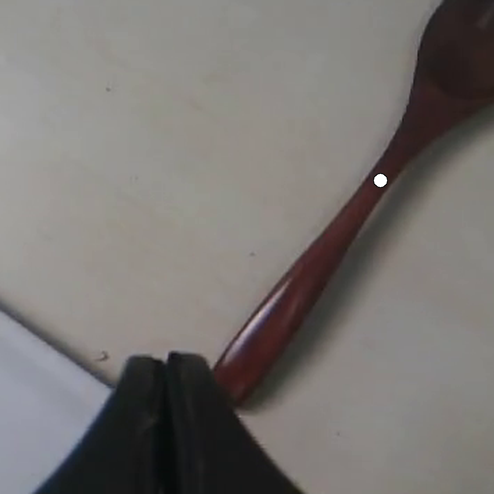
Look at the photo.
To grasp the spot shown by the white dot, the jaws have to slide right.
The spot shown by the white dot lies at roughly 22.8 cm from the camera.
